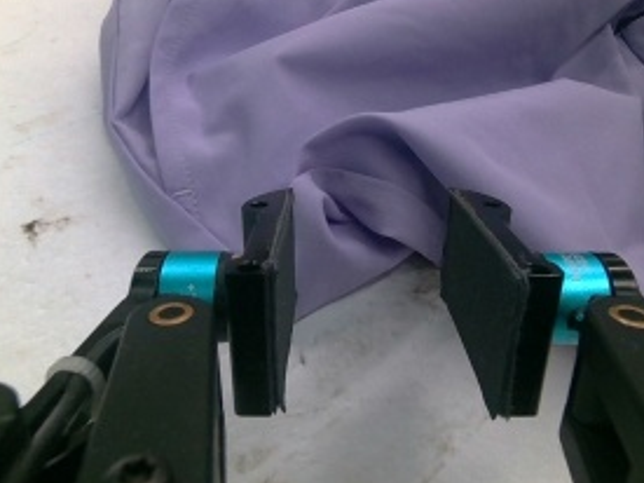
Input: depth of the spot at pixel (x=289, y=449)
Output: 117 millimetres
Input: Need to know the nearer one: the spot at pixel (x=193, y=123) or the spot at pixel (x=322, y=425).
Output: the spot at pixel (x=322, y=425)
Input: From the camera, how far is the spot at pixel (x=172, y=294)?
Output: 77 millimetres
